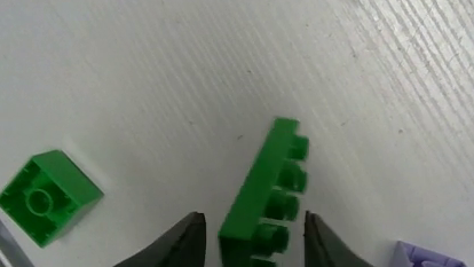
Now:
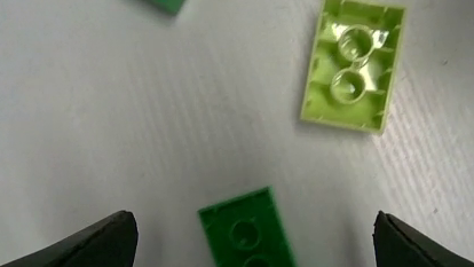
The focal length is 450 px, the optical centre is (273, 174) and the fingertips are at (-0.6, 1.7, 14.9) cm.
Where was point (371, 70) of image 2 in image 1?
out of view
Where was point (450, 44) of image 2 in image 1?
out of view
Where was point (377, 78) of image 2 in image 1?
out of view
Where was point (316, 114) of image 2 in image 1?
out of view
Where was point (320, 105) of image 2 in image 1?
out of view
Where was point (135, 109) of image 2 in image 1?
[230, 9]
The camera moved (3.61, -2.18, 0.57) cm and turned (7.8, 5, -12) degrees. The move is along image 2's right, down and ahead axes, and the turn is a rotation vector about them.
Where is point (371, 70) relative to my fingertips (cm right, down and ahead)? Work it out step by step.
Match in image 1: out of view, so can't triangulate
Depth by eye ≈ 17.3 cm
Right of the camera = (x − centre x) × depth / focal length = (371 − 273) × 17.3 / 450 = 3.8 cm
Down from the camera = (y − centre y) × depth / focal length = (70 − 174) × 17.3 / 450 = -4.0 cm
Offset = (right, down, depth) − fingertips = (3.8, -4.0, 17.3) − (-0.6, 1.7, 14.9) = (4.4, -5.7, 2.4) cm
If I closed now, would that point be between the fingertips? no
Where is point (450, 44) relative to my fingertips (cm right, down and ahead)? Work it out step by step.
Match in image 1: out of view, so can't triangulate
Depth by eye ≈ 18.3 cm
Right of the camera = (x − centre x) × depth / focal length = (450 − 273) × 18.3 / 450 = 7.2 cm
Down from the camera = (y − centre y) × depth / focal length = (44 − 174) × 18.3 / 450 = -5.3 cm
Offset = (right, down, depth) − fingertips = (7.2, -5.3, 18.3) − (-0.6, 1.7, 14.9) = (7.8, -7.0, 3.4) cm
If I closed now, would that point be between the fingertips? no
